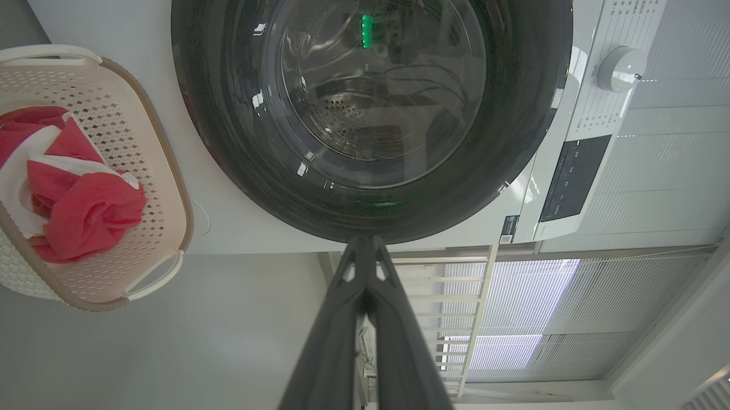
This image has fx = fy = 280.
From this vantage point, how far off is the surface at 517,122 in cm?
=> 36.4
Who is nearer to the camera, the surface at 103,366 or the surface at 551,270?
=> surface at 103,366
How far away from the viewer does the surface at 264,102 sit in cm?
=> 40.4
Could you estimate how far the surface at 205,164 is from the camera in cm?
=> 45.6
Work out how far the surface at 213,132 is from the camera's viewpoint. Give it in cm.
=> 39.2
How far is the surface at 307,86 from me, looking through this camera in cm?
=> 42.8
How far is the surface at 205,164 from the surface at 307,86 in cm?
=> 21.0
